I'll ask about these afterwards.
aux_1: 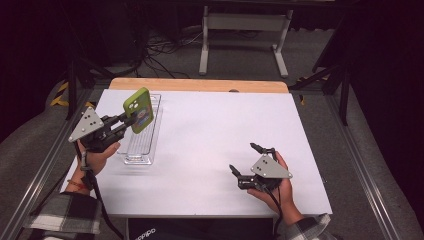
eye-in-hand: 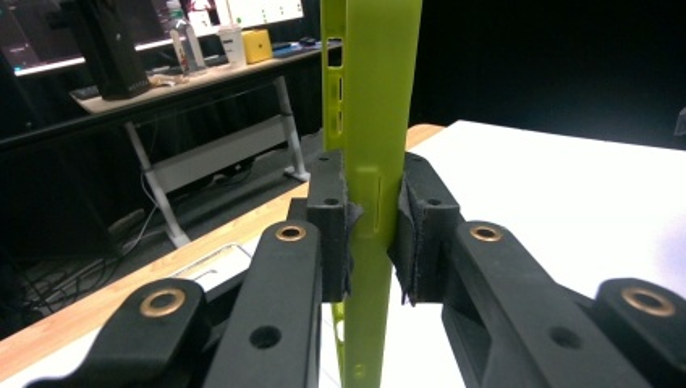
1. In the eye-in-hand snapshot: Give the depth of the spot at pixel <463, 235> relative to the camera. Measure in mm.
It's 77 mm away.
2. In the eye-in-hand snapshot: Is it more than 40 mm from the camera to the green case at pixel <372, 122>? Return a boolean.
true
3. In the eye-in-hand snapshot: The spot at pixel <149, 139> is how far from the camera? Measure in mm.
Depth: 1694 mm.
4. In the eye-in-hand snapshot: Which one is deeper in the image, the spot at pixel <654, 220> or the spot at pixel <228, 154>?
Looks like the spot at pixel <228, 154>.
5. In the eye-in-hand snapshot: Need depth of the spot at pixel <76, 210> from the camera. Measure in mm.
Maybe 1408 mm.
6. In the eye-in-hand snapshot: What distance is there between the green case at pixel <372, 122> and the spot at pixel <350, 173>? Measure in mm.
It comes to 15 mm.
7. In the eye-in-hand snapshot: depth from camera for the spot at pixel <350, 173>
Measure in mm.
Depth: 93 mm.
